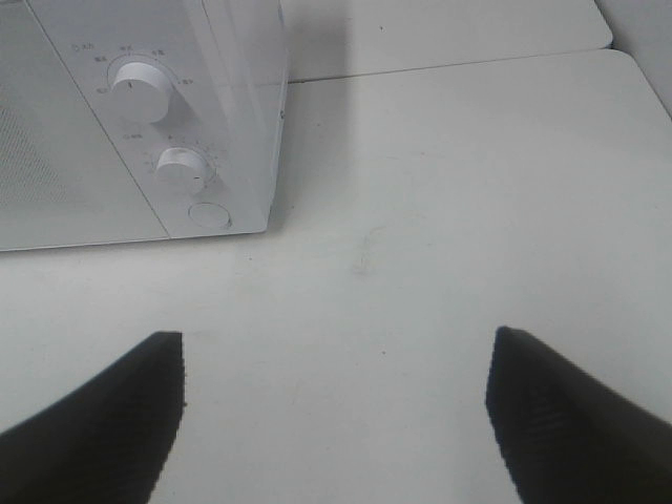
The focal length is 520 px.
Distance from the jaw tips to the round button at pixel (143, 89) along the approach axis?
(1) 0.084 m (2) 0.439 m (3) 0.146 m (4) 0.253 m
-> 4
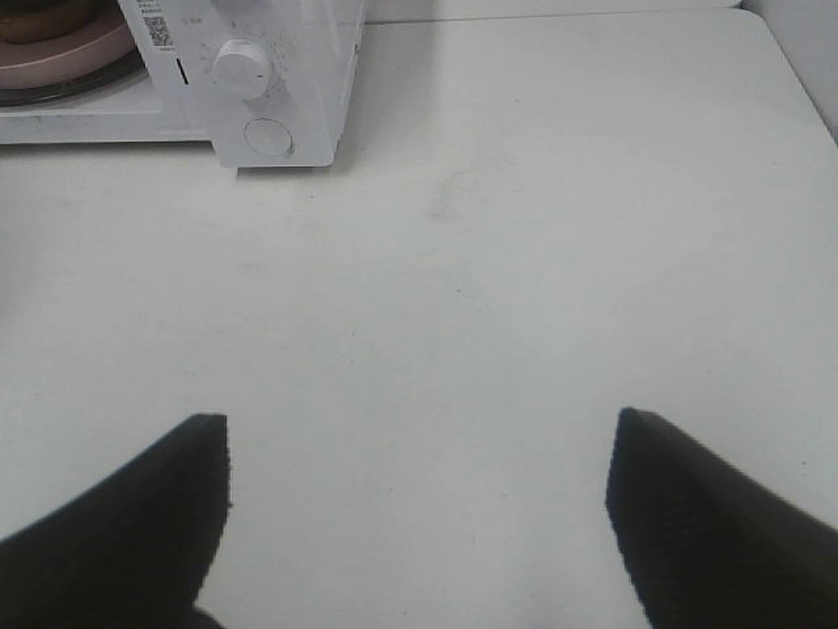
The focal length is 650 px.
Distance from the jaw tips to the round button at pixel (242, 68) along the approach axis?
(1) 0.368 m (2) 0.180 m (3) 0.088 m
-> 1
